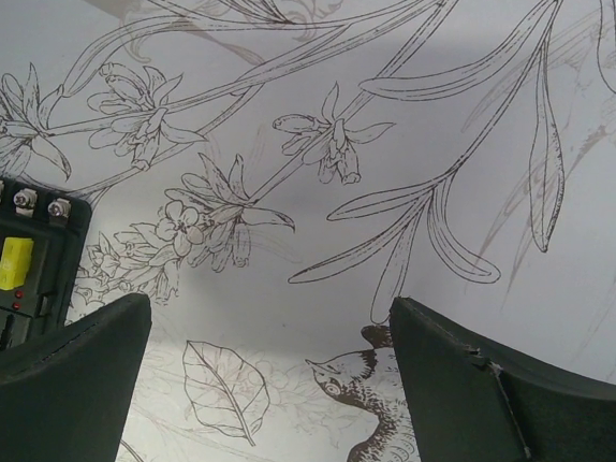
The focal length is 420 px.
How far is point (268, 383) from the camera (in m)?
0.173
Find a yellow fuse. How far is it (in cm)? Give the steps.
Position in the image: (16, 258)
Opposite edges: (9, 289), (20, 237)
Size in the image = √((20 - 9)² + (289 - 237)²) = 53 px
Real size ≈ 1.9 cm
Distance from the camera = focal length · real size / size in the image = 420 · 1.9 / 53 = 15.1 cm
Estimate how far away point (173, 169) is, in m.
0.173
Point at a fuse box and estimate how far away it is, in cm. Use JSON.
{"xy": [1, 292], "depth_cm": 16.1}
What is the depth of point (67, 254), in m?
0.172
